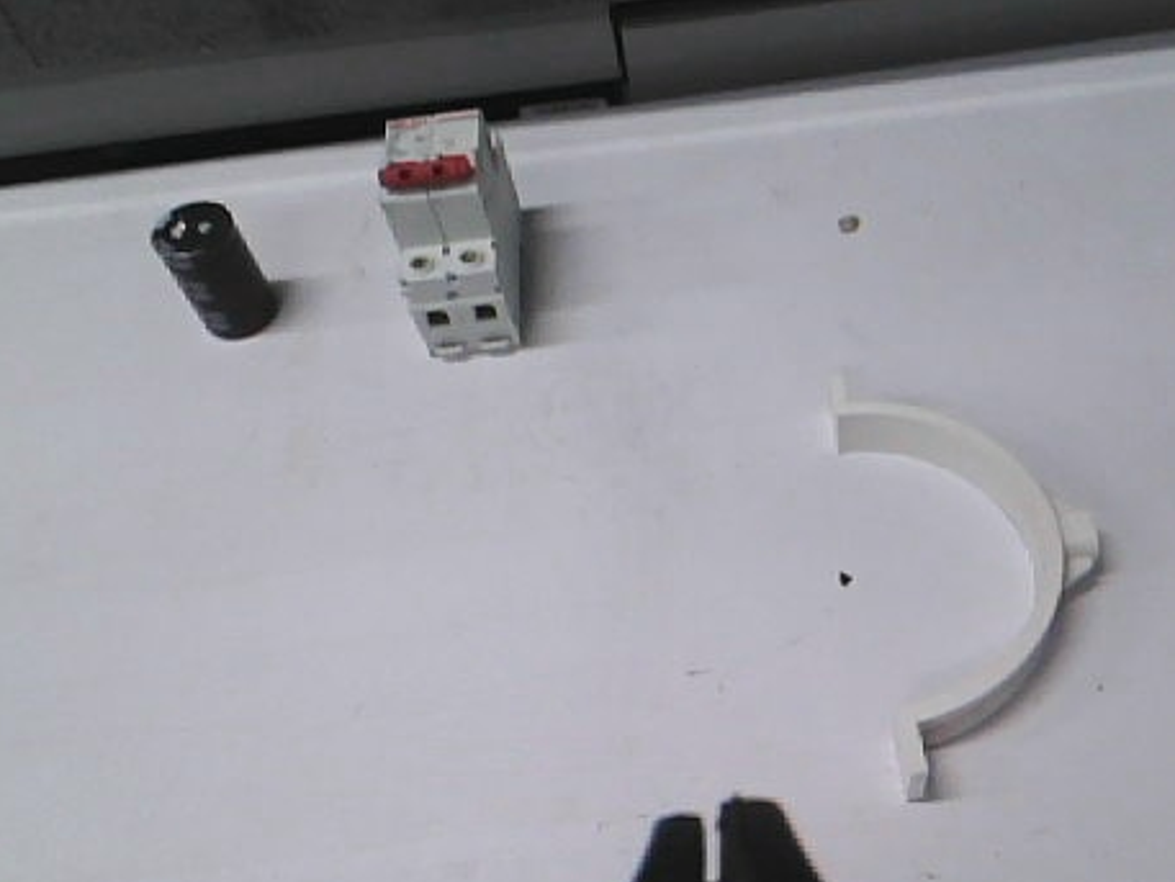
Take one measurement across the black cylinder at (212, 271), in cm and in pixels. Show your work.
Physical span ~ 2.9 cm
Endpoints: (183, 292), (247, 249)
Apparent span = sqrt((247 - 183)**2 + (292 - 249)**2) = 77 px
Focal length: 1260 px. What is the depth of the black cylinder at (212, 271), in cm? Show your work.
Depth = focal length * physical span / apparent span = 1260 * 2.9 / 77 = 47.5 cm
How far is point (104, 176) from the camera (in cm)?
56.2
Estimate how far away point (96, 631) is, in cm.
43.0
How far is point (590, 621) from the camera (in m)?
0.413
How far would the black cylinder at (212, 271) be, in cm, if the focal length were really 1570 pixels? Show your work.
Depth = focal length * physical span / apparent span = 1570 * 2.9 / 77 = 59.1 cm
